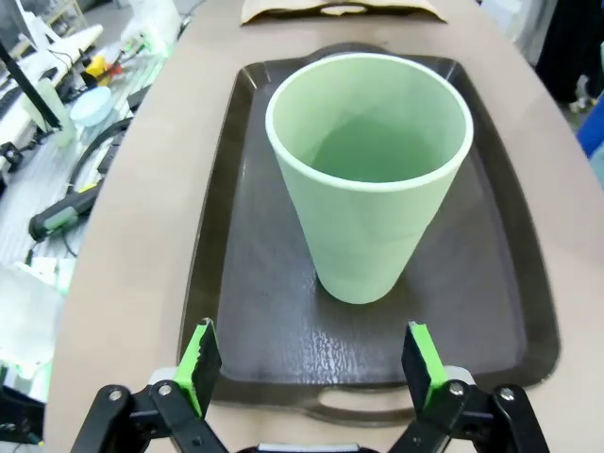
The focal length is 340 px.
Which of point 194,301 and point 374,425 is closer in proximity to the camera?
point 374,425

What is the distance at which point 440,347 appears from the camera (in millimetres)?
232

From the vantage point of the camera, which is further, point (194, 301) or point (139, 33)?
point (139, 33)

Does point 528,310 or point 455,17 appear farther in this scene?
point 455,17

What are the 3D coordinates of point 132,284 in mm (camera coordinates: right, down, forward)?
(-162, 47, 289)

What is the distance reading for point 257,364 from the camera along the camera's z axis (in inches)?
9.49

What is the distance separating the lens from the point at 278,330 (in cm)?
25.3

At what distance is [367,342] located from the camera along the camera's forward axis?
0.24 m

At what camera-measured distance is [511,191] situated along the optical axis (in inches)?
10.81

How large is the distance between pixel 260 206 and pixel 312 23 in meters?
0.39

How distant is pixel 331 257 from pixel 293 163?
2.86 inches

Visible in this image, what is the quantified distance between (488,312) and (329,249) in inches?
6.24

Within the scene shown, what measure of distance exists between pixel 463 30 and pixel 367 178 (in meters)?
0.45

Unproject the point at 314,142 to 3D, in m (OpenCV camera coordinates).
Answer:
(0.005, -0.052, 0.191)

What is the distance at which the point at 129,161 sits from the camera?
0.37 m

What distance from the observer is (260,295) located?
0.881 feet

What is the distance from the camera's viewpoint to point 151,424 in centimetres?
9.4
